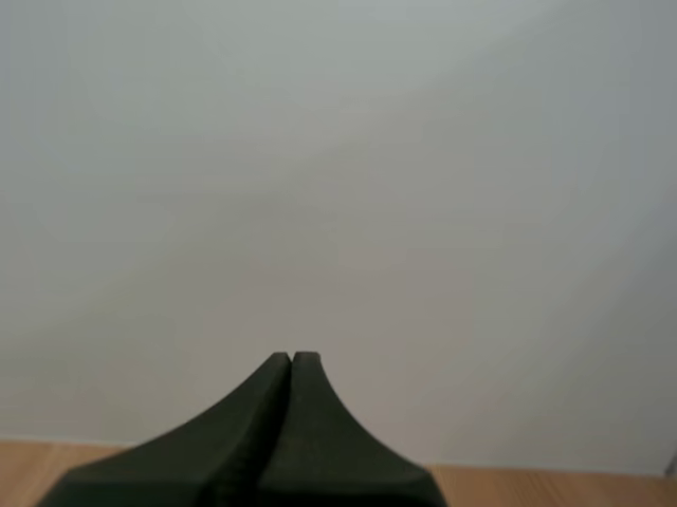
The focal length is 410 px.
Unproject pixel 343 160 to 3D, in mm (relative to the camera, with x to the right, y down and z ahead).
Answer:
(2, -78, 326)

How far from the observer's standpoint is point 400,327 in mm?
383

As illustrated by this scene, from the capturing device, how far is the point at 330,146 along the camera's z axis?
322 millimetres

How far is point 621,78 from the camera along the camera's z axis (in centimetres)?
31.5

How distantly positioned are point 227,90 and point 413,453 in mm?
397

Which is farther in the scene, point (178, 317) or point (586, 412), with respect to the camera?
point (586, 412)

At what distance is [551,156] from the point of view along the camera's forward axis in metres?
0.334

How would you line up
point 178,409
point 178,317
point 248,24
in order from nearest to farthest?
point 248,24
point 178,317
point 178,409

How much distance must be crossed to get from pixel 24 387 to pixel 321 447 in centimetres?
45.6

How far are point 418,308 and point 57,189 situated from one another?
31.6cm

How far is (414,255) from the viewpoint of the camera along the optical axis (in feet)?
1.171

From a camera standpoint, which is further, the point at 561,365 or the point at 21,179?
the point at 561,365

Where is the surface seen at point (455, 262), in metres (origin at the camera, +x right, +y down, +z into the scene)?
(0.101, 0.004, 0.361)

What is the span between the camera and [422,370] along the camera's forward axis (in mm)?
401

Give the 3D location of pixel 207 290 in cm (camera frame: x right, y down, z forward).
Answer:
(-11.7, 2.9, 35.9)

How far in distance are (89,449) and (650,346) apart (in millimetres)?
575

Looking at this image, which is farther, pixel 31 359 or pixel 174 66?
pixel 31 359

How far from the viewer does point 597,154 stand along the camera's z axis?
335mm

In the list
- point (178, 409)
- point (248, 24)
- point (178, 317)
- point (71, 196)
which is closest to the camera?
point (248, 24)

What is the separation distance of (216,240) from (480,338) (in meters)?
0.259

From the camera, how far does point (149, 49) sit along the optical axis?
294mm

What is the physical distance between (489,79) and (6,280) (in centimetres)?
43.0

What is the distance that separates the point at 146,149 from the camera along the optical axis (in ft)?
1.035
